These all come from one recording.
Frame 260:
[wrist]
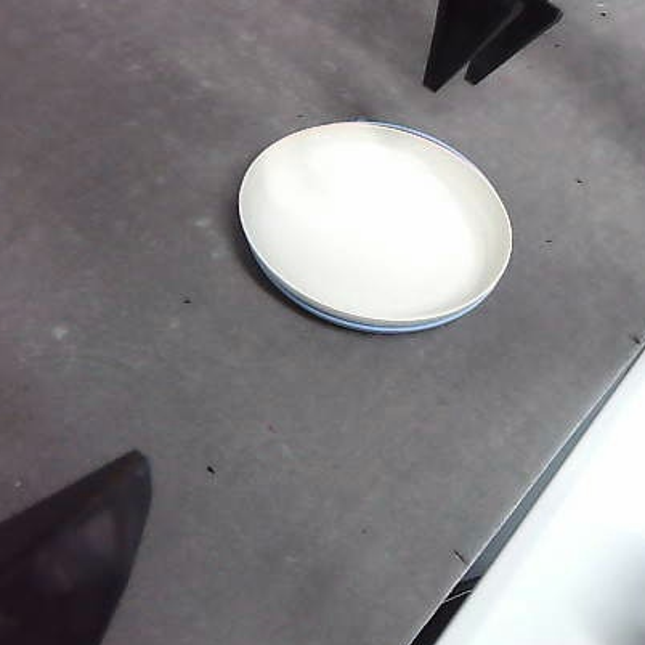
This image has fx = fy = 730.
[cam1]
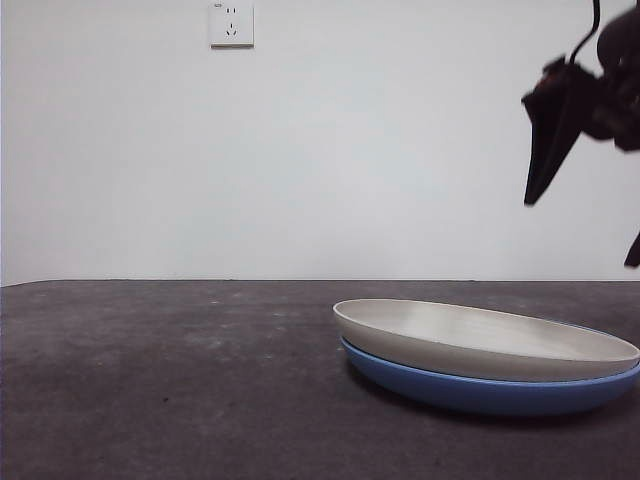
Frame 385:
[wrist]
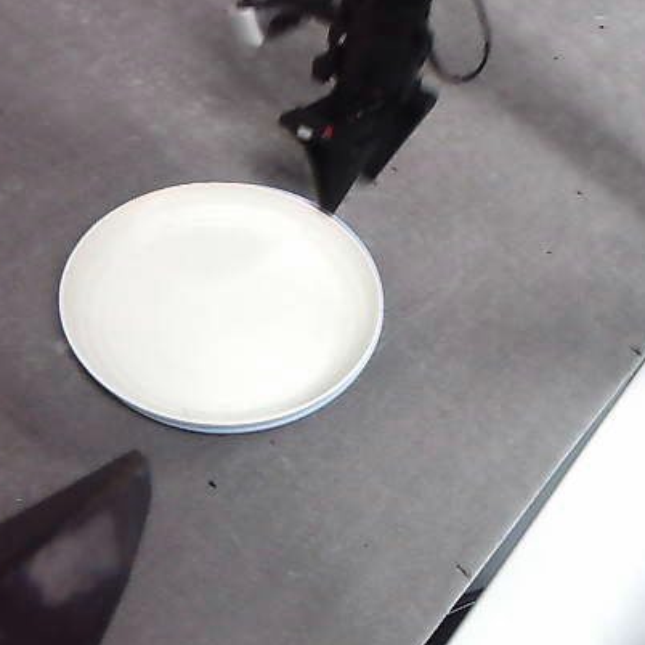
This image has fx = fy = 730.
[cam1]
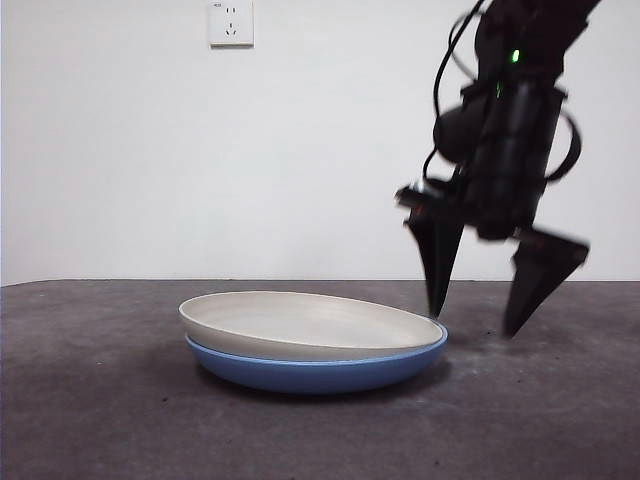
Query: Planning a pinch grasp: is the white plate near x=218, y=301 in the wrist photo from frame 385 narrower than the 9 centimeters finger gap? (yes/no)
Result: No.
